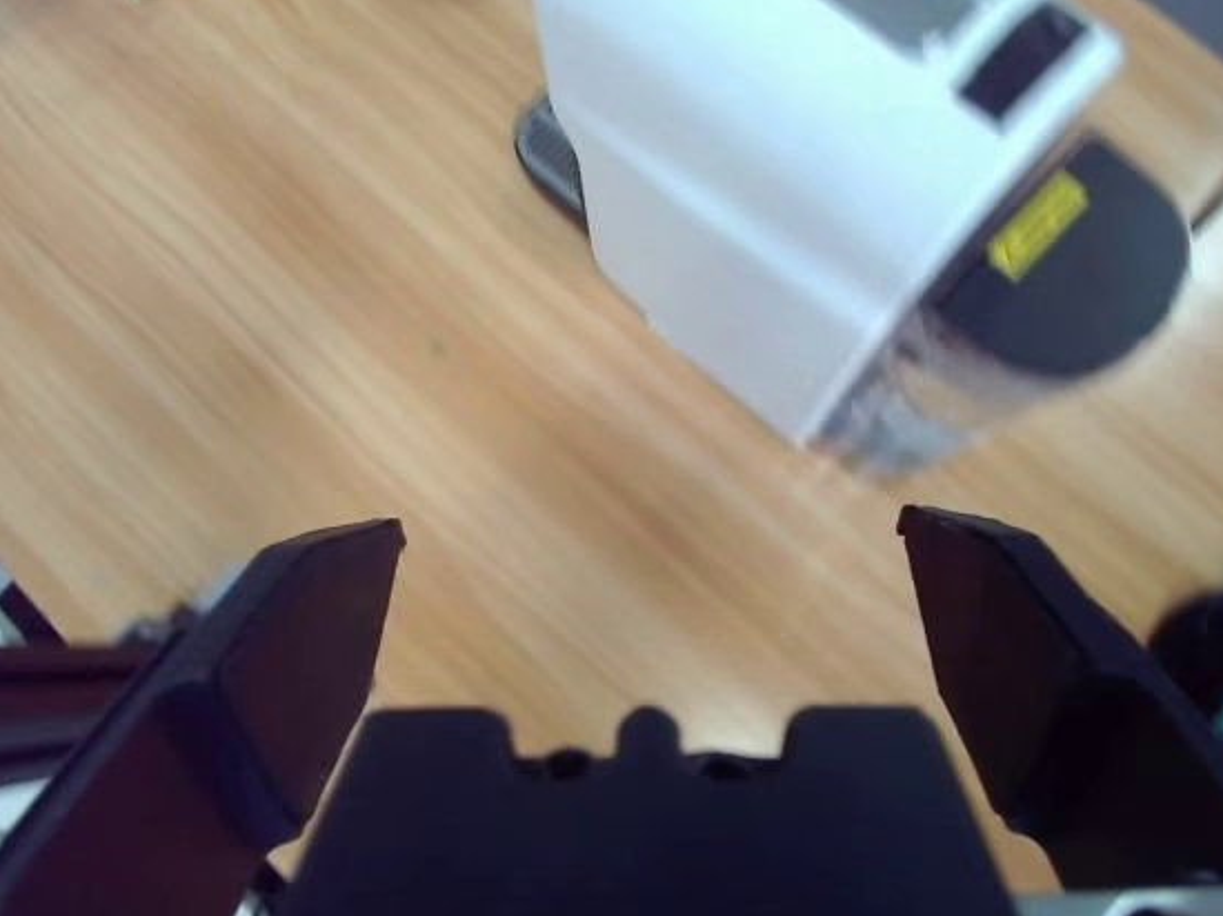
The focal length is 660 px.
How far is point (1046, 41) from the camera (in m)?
0.190
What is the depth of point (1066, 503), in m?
0.395
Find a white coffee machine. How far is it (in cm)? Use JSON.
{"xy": [794, 174], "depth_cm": 23.1}
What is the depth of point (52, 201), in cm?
42.3
